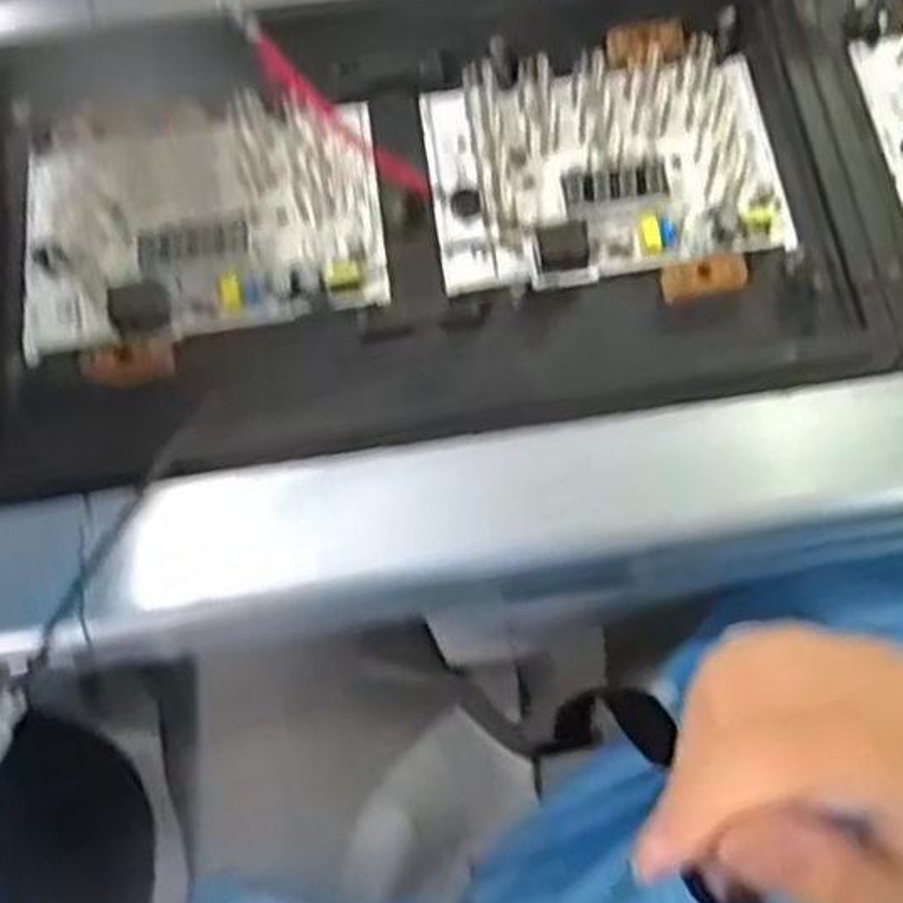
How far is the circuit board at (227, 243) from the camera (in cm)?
42.4
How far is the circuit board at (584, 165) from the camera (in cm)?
42.8
